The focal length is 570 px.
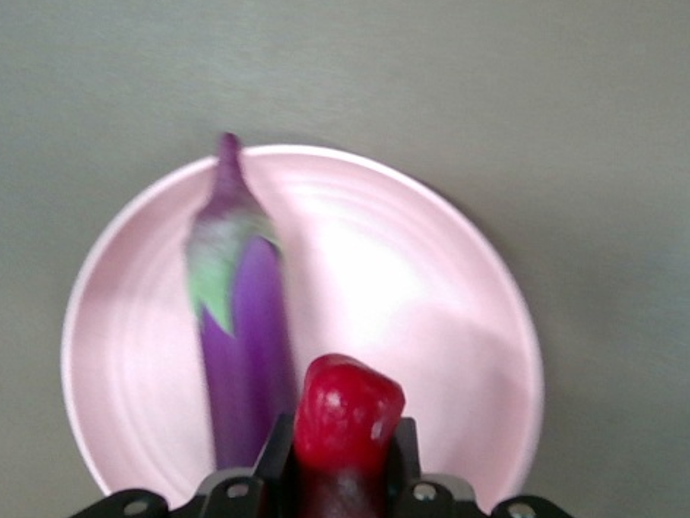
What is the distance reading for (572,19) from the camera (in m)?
0.220

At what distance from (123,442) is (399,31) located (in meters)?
0.218

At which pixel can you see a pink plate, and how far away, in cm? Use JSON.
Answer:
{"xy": [464, 338], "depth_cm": 23.7}

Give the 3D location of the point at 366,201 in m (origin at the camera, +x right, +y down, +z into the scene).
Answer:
(0.009, -0.024, 0.231)

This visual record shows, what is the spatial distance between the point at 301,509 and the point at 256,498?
28mm

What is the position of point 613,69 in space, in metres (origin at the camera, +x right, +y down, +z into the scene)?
(0.108, -0.076, 0.221)

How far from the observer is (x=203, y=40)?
0.244 meters

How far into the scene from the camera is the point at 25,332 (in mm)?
280

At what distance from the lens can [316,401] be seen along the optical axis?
0.137m

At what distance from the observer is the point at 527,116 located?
0.750 feet

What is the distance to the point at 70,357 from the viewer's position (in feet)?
0.810

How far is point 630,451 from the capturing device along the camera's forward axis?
0.244m

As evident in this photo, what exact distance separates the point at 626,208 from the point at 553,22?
8.1cm

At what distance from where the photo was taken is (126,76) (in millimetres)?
252

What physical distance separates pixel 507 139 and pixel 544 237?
44 millimetres

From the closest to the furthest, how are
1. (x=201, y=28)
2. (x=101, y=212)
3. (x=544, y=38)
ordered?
(x=544, y=38), (x=201, y=28), (x=101, y=212)

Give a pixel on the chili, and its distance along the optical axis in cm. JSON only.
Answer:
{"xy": [342, 422], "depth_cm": 13.5}

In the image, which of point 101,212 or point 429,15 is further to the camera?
point 101,212
